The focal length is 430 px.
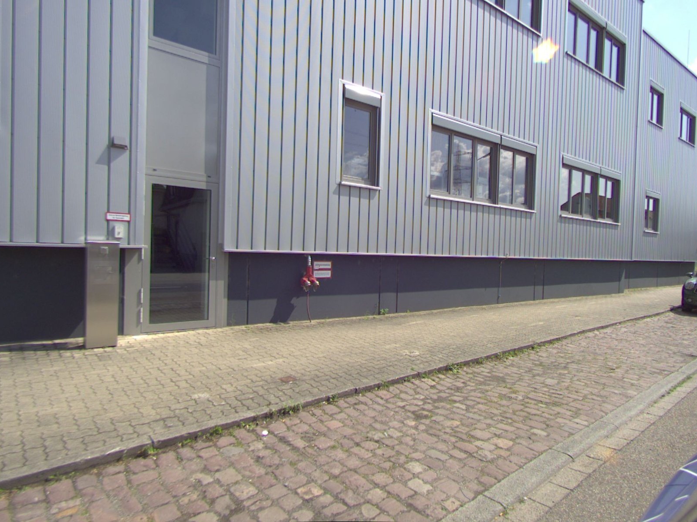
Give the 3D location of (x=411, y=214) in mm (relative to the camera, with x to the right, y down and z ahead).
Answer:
(1371, -963, 9317)

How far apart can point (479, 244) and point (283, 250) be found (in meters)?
5.54

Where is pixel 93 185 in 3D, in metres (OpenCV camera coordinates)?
(-3.30, -0.94, 5.55)

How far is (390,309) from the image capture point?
9.33 m

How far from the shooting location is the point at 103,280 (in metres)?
5.37

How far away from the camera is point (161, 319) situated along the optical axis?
25.9 ft

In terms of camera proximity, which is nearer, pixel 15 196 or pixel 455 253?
pixel 15 196

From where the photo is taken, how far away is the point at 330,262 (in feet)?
27.3

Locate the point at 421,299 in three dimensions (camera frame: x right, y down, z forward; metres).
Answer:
(1.65, 0.85, 9.87)

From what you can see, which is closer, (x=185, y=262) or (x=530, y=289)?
(x=185, y=262)

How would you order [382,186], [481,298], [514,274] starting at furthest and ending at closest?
[514,274], [481,298], [382,186]

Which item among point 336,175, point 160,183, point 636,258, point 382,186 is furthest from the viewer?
point 636,258

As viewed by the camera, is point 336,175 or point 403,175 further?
point 403,175

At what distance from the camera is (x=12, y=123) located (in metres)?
5.03

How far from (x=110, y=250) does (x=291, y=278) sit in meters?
3.08

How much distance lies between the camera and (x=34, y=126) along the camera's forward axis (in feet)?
16.8

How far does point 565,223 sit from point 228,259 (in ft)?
35.5

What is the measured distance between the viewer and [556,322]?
352 inches

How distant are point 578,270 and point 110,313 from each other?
13895mm

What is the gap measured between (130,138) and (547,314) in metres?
9.15

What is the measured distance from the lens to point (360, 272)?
8.75 metres

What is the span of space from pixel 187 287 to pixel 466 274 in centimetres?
655

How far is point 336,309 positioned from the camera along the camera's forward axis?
8.45 m
